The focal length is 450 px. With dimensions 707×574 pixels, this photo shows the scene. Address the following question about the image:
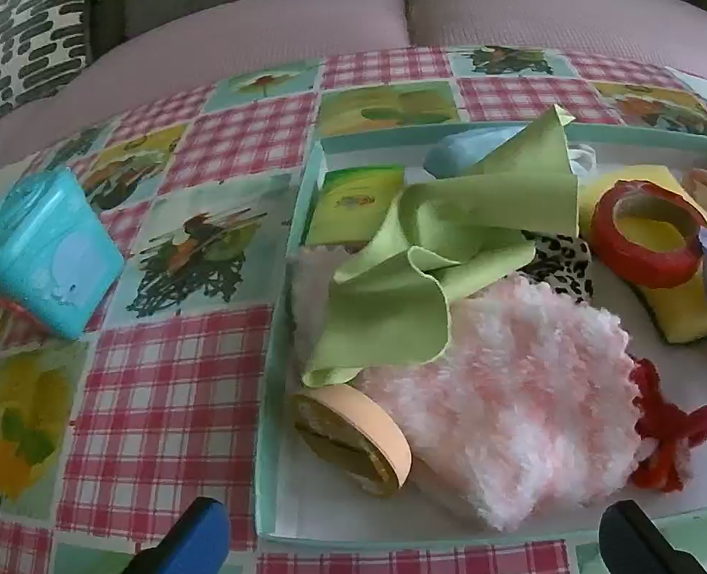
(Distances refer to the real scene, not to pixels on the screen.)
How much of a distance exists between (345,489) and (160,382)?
0.386 ft

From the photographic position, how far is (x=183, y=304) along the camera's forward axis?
24.9 centimetres

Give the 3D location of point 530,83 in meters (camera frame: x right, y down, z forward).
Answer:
(0.151, -0.193, 0.355)

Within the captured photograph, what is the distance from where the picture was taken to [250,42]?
0.567m

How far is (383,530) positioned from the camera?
15.0 centimetres

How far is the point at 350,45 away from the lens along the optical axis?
508 millimetres

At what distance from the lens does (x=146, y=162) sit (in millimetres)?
376

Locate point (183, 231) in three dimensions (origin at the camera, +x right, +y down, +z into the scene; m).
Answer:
(-0.118, -0.042, 0.294)

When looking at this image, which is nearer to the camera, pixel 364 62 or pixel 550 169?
pixel 550 169

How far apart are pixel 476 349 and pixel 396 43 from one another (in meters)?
0.523

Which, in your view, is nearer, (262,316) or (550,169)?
(550,169)

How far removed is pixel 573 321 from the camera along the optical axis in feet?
0.427

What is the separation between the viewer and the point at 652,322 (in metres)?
0.178

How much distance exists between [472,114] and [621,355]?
0.259m

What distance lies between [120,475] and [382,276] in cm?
16.2

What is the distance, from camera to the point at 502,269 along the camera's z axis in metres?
0.165

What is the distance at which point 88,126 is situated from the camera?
532 millimetres

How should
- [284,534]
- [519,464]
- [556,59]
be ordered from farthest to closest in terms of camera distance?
[556,59] → [284,534] → [519,464]

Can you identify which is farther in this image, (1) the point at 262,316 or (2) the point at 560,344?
(1) the point at 262,316

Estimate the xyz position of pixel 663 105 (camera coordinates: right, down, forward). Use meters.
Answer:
(0.269, -0.184, 0.314)

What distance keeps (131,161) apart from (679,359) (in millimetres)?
453

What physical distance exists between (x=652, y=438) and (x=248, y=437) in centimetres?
16.9

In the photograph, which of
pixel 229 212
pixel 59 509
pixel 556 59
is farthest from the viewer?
pixel 556 59
